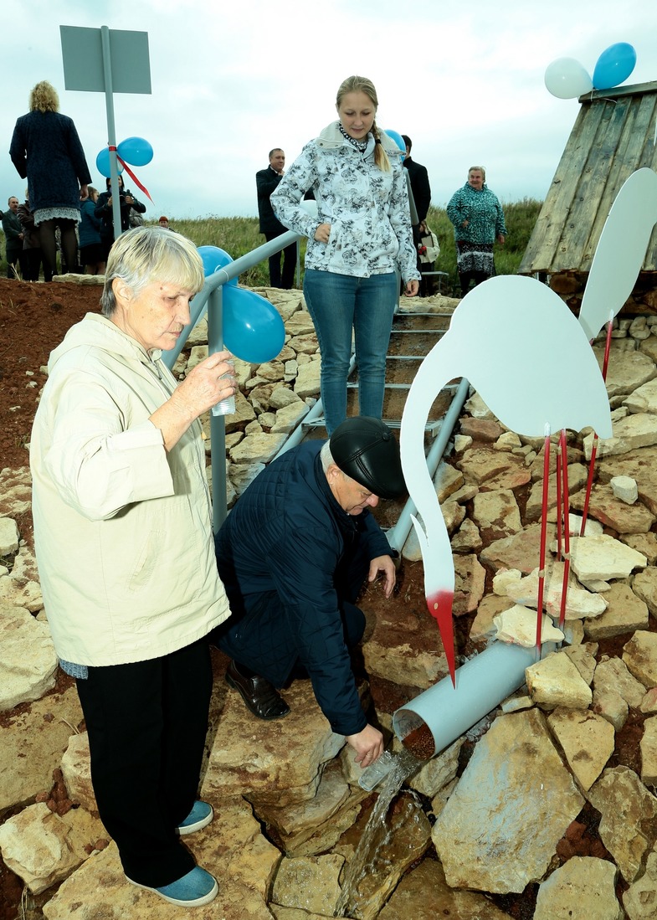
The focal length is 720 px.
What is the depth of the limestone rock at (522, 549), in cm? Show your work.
Endpoints: (480, 562), (555, 528)
True size ≈ 37.1 cm
Size in the image = √((555 − 480)² + (562 − 528)²) = 82 px
Depth = focal length × true size / size in the image = 720 × 37.1 / 82 = 325.8 cm
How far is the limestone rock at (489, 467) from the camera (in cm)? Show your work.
Endpoints: (459, 468), (528, 469)
True size ≈ 36.8 cm
Size in the image = √((528 − 459)² + (469 − 468)²) = 69 px
Depth = focal length × true size / size in the image = 720 × 36.8 / 69 = 384.0 cm
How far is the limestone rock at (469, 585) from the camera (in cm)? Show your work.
Endpoints: (470, 554), (469, 613)
True size ≈ 26.0 cm
Size in the image = √((470 − 469)² + (613 − 554)²) = 59 px
Depth = focal length × true size / size in the image = 720 × 26.0 / 59 = 317.3 cm
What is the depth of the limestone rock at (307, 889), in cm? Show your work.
Endpoints: (272, 889), (340, 888)
True size ≈ 22.4 cm
Size in the image = √((340 − 272)² + (889 − 888)²) = 68 px
Depth = focal length × true size / size in the image = 720 × 22.4 / 68 = 237.2 cm
